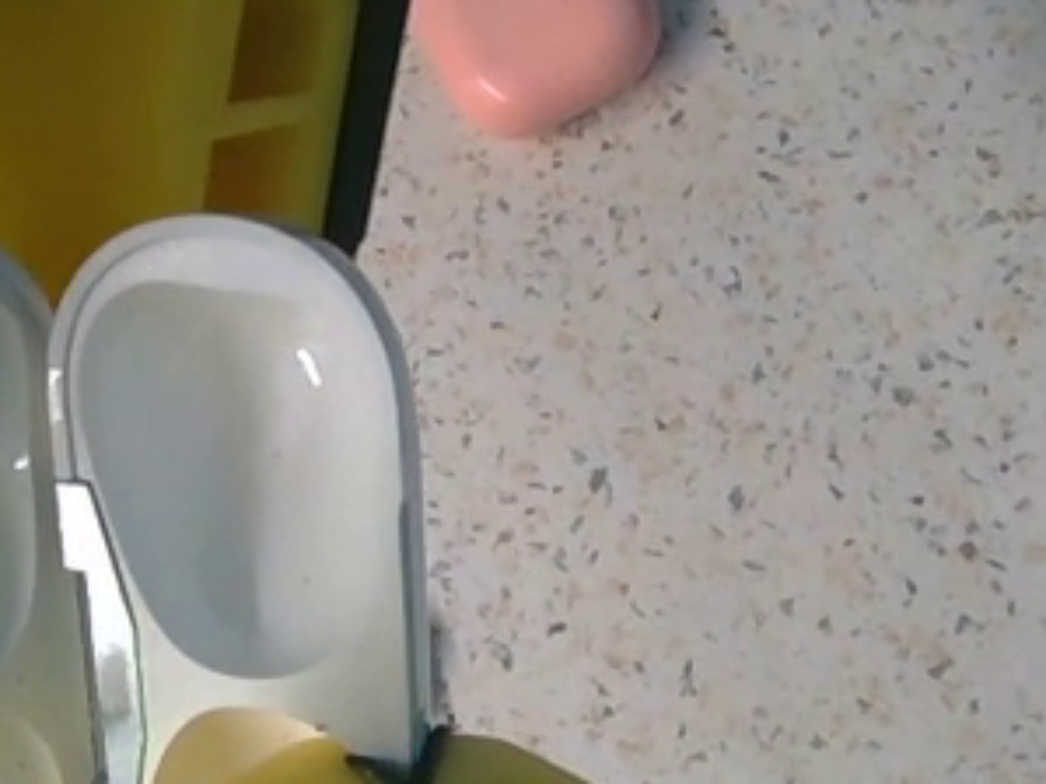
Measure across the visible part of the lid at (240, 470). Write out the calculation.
Physical span: about 3.0 cm
Opposite edges: (217, 220), (263, 704)
Span in pixels = sqrt((263 - 217)^2 + (704 - 220)^2) = 486 px
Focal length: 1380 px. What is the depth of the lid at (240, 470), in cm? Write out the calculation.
Depth = focal length * physical span / span in pixels = 1380 * 3.0 / 486 = 8.5 cm
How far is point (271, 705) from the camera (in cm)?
8.4
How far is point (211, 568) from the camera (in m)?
0.09
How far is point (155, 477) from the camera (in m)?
0.09
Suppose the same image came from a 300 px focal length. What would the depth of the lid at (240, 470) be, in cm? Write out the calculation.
Depth = focal length * physical span / span in pixels = 300 * 3.0 / 486 = 1.9 cm
